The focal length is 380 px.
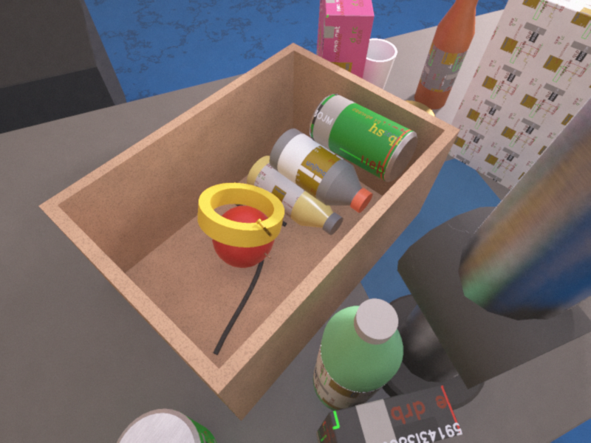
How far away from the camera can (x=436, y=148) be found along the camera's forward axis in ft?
1.415

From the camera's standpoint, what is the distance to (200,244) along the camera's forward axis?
0.551 metres

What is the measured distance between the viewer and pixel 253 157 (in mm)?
606

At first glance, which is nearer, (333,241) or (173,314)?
(173,314)

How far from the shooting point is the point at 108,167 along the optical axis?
40.9 cm

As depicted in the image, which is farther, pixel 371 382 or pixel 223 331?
pixel 223 331

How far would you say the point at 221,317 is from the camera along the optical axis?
49.1 centimetres

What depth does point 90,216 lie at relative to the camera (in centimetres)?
42.1

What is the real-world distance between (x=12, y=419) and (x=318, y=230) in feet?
1.404

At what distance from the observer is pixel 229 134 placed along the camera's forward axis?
527 mm

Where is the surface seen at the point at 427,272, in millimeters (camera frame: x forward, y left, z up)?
(305, -105, -40)

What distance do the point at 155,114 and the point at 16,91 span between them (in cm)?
71.1

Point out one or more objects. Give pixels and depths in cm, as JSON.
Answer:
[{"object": "can", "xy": [363, 136], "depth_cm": 44.6}, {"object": "bottle", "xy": [357, 354], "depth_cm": 29.6}]

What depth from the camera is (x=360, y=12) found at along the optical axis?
19.32 inches

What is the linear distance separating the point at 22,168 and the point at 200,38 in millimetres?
1775

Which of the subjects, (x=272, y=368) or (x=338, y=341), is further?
(x=272, y=368)

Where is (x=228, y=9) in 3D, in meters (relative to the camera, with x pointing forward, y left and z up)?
(2.301, 0.400, 1.267)

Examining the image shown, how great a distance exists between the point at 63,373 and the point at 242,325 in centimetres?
21.5
